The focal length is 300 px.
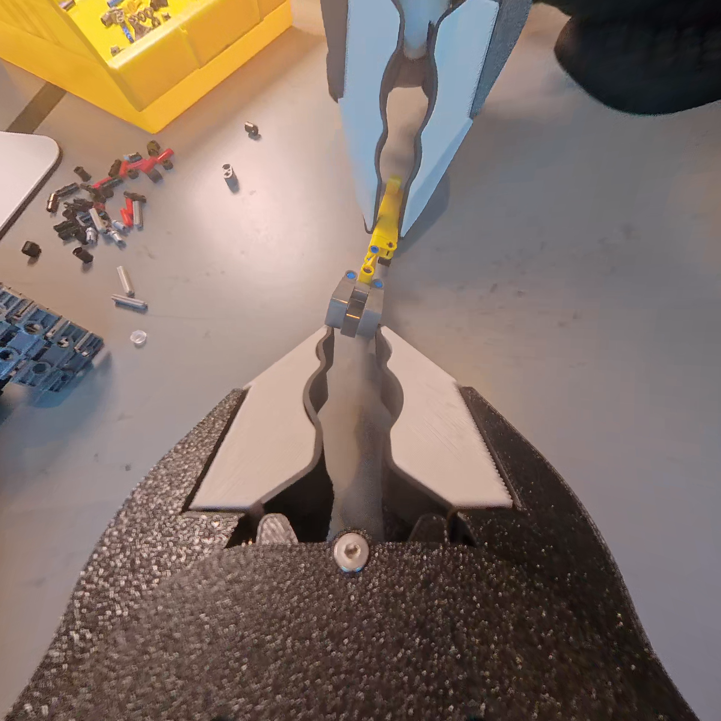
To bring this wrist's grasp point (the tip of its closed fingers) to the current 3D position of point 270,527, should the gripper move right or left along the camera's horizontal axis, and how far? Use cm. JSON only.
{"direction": "left", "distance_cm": 1.8}

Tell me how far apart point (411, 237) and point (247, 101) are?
20.8cm

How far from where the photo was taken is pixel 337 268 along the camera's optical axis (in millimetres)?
198

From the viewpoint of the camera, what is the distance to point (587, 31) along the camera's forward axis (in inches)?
9.30

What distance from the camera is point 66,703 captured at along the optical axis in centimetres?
3.9

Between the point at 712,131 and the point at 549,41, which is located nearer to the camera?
the point at 712,131

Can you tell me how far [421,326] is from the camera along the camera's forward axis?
17.9 cm

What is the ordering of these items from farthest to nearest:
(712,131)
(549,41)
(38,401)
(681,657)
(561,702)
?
(549,41), (712,131), (38,401), (681,657), (561,702)

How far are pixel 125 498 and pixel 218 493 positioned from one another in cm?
13.3

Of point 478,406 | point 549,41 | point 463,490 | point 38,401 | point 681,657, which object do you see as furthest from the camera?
point 549,41

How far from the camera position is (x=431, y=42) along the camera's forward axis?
143 millimetres

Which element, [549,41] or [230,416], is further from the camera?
[549,41]

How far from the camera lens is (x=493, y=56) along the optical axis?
0.141 m

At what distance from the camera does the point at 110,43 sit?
0.303m

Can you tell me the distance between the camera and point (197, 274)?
0.665 ft

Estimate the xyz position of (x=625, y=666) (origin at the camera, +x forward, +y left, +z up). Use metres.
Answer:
(0.043, -0.038, -0.044)

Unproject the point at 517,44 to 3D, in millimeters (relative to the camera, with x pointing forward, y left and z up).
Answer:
(267, -139, 279)

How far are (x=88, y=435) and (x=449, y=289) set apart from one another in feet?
0.733

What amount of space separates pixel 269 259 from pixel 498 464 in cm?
18.6

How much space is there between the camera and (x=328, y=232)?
0.684 feet

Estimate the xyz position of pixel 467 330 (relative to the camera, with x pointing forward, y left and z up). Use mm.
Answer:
(176, -62, 18)

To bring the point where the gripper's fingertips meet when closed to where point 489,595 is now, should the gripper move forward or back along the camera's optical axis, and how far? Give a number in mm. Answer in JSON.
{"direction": "back", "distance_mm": 106}

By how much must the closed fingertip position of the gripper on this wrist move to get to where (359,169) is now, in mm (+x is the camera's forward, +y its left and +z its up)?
(12, 1, 90)

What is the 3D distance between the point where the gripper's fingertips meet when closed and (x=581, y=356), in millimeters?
122

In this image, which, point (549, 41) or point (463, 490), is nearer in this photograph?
point (463, 490)

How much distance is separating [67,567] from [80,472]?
0.044 m
